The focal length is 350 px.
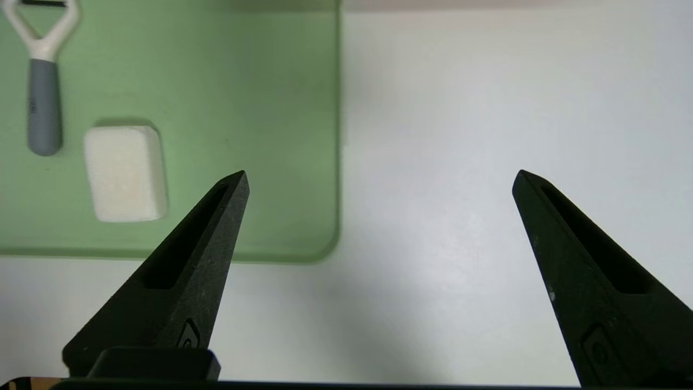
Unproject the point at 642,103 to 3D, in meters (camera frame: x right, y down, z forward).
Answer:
(0.257, -0.083, 0.306)

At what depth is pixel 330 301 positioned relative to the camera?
0.348m

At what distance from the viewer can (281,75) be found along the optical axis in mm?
317

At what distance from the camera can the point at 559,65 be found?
1.001 ft

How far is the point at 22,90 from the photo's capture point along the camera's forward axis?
13.02 inches

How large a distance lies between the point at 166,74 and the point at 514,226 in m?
0.352

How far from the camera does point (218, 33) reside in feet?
1.033

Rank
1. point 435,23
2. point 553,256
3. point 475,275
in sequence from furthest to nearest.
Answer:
point 475,275, point 435,23, point 553,256

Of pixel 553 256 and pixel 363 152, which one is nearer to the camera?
pixel 553 256

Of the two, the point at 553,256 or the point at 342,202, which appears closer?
the point at 553,256

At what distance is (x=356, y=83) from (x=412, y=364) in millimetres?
279

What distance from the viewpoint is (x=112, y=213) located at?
12.44 inches

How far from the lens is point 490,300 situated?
33.9 centimetres

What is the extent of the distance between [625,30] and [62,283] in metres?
0.586

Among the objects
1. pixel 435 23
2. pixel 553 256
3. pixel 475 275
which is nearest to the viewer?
pixel 553 256

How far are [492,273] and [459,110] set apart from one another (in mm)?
156

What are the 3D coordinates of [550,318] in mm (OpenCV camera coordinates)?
(195, 118, 338)

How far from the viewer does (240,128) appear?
1.070 feet

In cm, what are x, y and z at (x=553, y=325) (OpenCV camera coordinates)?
(19.8, 12.5, 33.9)

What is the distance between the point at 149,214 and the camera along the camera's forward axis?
1.039 ft

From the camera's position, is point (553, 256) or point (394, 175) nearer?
point (553, 256)

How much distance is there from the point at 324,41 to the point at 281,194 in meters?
0.144

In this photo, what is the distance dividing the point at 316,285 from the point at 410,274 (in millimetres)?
91
